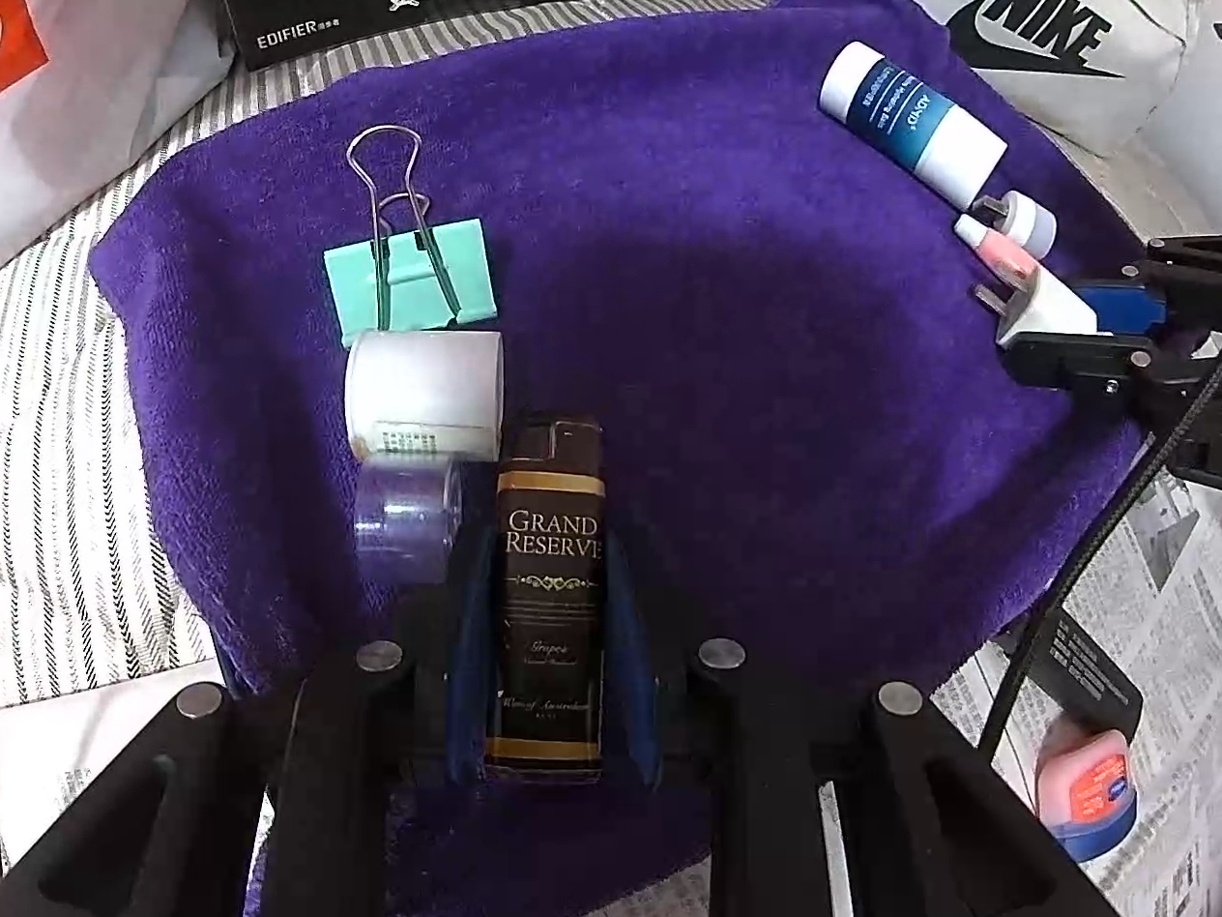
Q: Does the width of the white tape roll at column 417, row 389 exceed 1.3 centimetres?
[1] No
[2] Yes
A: [2]
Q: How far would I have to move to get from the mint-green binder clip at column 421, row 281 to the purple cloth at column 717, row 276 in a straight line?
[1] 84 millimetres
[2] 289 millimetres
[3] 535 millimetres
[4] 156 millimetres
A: [1]
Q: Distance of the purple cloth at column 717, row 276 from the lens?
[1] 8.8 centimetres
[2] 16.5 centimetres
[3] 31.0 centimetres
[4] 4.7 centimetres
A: [2]
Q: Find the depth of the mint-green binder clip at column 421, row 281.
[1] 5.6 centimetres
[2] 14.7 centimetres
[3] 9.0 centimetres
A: [2]
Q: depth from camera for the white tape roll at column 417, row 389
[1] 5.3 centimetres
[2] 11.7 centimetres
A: [2]
